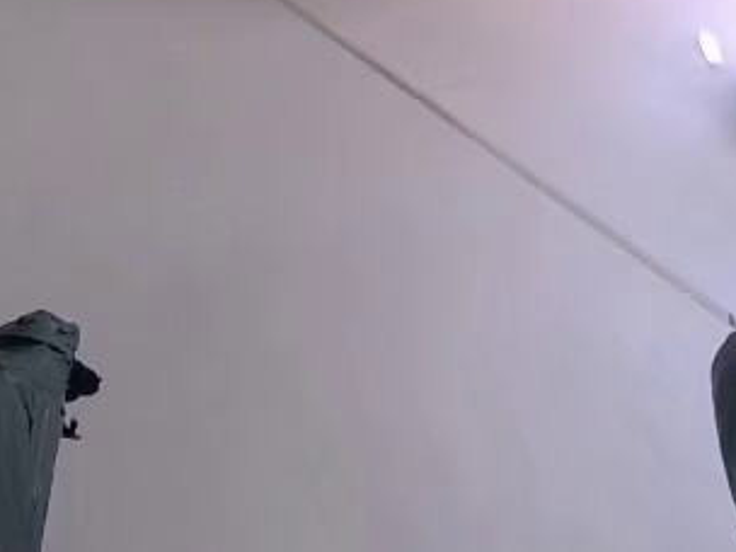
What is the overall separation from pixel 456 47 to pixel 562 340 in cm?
12.5

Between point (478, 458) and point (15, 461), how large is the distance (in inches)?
6.13

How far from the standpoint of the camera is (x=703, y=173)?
334 mm

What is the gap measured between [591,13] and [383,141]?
5.06 inches

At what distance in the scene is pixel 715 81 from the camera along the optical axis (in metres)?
0.374

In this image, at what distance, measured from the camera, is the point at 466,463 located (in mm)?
223

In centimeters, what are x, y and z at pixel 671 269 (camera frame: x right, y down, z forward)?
(9.2, -0.2, 29.8)

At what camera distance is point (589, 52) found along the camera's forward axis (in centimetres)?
36.3

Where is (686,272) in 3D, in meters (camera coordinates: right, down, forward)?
(0.096, -0.001, 0.299)

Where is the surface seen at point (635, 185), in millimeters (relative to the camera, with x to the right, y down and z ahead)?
(87, -29, 321)

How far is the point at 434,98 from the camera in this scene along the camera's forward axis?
319 mm

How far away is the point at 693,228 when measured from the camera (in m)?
0.313

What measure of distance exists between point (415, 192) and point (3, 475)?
8.62 inches

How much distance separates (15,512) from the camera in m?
0.082

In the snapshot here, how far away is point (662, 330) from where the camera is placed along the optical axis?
281 mm

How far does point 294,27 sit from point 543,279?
12.2cm

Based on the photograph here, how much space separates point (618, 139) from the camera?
33.4 centimetres
